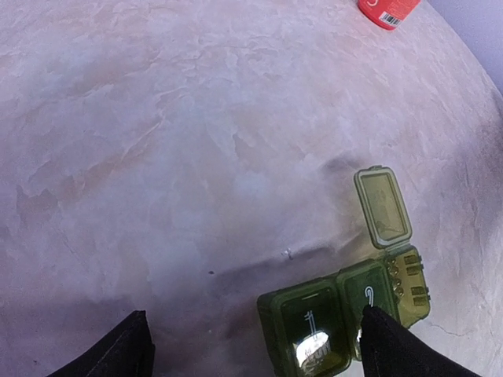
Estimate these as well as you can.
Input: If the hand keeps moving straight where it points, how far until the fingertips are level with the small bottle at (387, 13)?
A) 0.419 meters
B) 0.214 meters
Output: B
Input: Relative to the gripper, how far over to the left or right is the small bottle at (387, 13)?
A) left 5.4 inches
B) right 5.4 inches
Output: B
